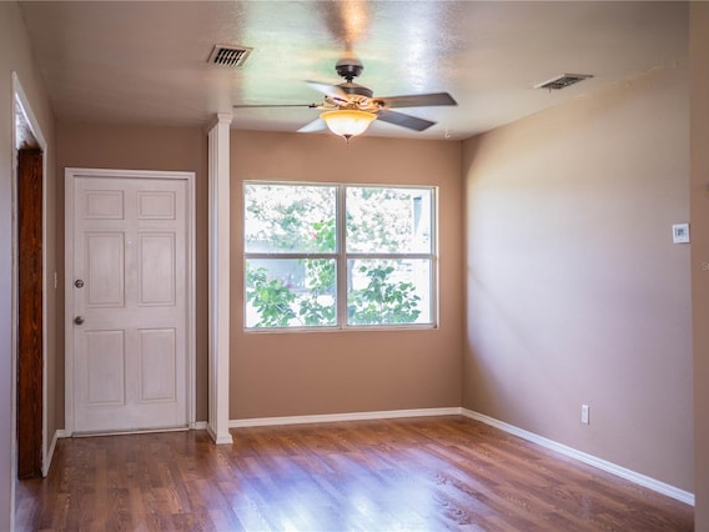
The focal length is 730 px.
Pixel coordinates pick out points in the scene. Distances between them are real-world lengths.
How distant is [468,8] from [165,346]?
3.79 metres

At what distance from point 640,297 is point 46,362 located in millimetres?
3698

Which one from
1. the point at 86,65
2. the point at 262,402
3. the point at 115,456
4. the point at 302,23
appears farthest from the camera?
the point at 262,402

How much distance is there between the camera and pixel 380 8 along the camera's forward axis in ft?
10.7

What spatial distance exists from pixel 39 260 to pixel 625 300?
11.8 ft

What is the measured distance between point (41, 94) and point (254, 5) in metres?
1.87

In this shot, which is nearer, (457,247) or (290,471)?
(290,471)

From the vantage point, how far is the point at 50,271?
4982mm

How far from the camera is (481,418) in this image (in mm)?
6222

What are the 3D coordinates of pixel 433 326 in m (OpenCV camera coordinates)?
(0.71, 0.55, 6.55)

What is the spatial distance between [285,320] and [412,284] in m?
1.23

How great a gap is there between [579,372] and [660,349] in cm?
78

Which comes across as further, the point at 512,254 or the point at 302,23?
the point at 512,254

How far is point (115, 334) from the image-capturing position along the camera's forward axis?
18.9ft

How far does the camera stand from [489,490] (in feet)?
13.9

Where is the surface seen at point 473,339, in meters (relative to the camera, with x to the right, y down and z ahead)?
(1.05, 0.64, 6.41)

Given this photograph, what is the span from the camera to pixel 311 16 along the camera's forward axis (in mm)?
3348

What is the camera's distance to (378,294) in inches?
255

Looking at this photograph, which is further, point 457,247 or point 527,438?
point 457,247

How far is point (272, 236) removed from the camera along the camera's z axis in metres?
6.14

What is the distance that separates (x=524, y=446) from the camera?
531cm

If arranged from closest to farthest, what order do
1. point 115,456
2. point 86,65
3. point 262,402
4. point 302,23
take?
point 302,23, point 86,65, point 115,456, point 262,402

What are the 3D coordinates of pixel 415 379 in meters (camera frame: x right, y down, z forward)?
(0.54, 1.01, 6.47)
